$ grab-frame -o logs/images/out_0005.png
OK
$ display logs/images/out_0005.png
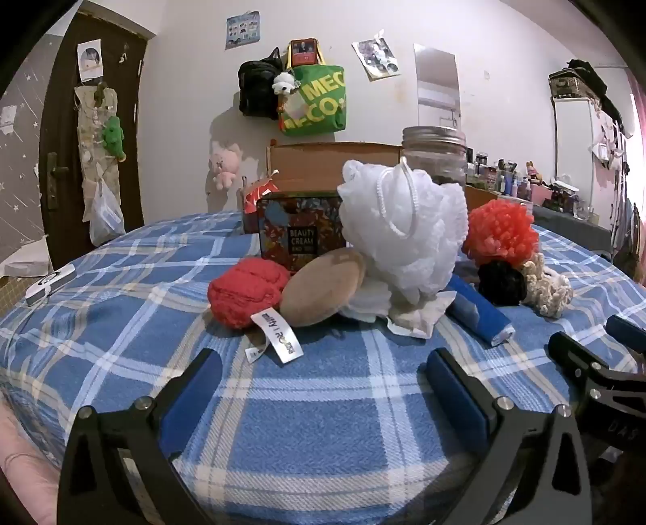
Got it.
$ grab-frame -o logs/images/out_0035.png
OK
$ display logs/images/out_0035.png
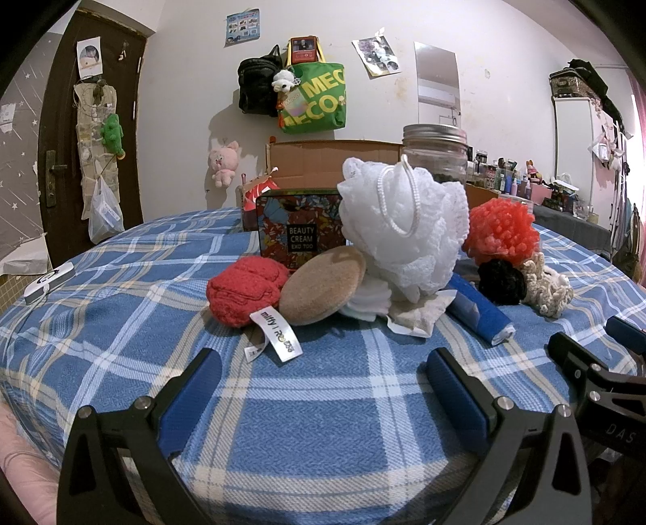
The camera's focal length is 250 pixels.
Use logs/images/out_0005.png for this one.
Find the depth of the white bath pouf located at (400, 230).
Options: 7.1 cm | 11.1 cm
11.1 cm
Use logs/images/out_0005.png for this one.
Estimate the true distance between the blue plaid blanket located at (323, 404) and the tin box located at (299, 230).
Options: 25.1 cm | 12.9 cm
12.9 cm
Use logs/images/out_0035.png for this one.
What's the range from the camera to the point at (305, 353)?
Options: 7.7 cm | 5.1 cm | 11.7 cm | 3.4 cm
11.7 cm
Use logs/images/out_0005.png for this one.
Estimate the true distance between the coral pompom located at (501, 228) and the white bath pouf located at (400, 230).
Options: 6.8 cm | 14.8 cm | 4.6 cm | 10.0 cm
10.0 cm
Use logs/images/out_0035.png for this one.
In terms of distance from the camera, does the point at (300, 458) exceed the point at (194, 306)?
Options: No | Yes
No
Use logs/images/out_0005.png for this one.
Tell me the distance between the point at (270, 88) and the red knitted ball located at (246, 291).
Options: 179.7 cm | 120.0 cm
120.0 cm
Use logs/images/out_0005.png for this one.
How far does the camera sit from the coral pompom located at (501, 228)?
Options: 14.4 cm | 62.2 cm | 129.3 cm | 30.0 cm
14.4 cm
